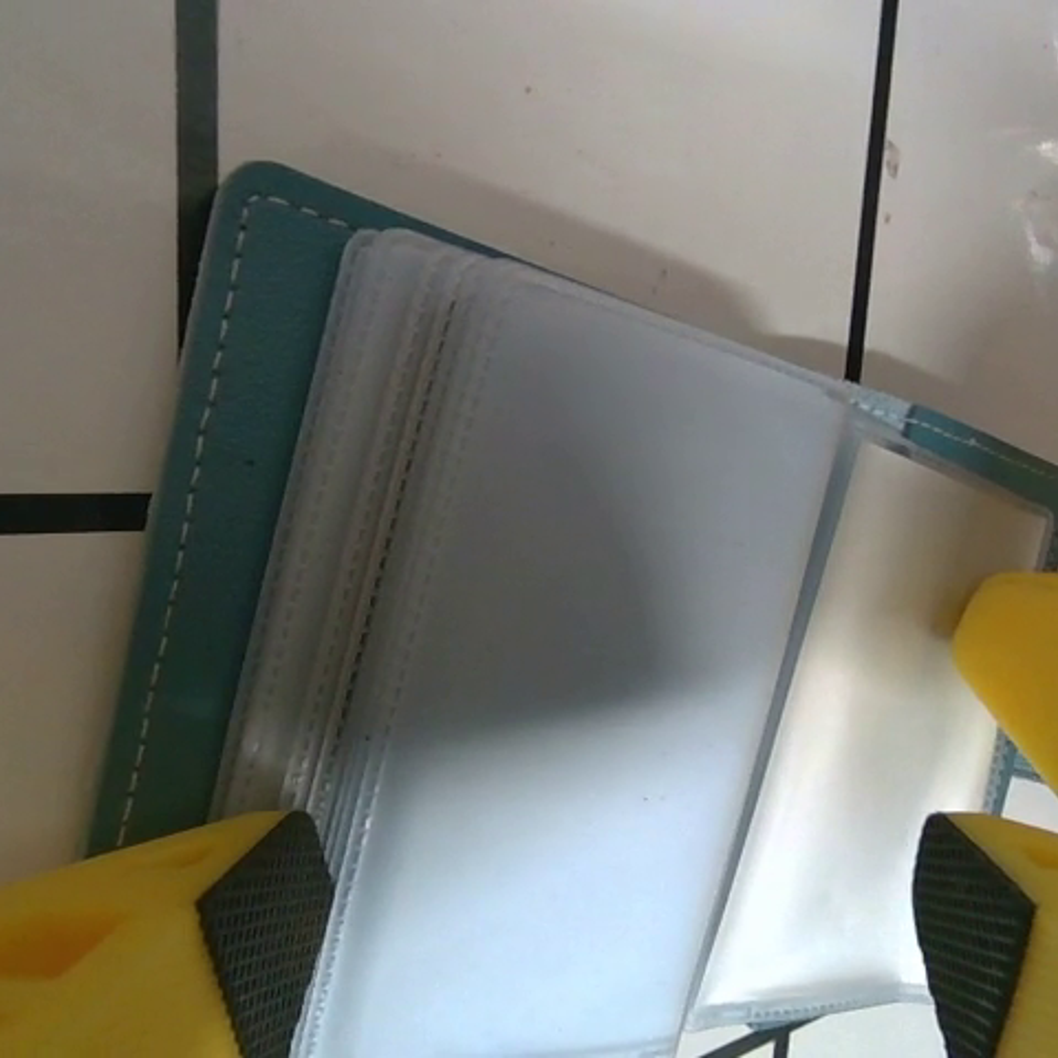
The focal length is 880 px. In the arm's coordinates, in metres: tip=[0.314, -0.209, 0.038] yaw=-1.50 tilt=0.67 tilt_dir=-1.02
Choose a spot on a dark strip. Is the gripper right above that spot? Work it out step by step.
Dark strip: pixel (860, 281)
Spot straight below the gripper: (552, 803)
Offset right in the image ≈ 0.068 m
Offset up in the image ≈ 0.066 m
Image right, in the arm's axes = (cos(yaw), sin(yaw)) = (cos(-1.50), sin(-1.50)) = (0.071, -0.997)
Image up, in the arm's axes = (-sin(yaw), cos(yaw)) = (0.997, 0.071)
Move = offset right × image right + offset up × image up = 0.068 × (0.071, -0.997) + 0.066 × (0.997, 0.071) = (0.071, -0.063) m
Target = tip + move = (0.314, -0.209) + (0.071, -0.063) = (0.385, -0.272) m
Length of the move = √(0.071² + (-0.063)²) = 0.095 m
Lined up (within 0.02 m)? 0.095 ≥ 0.02, so no
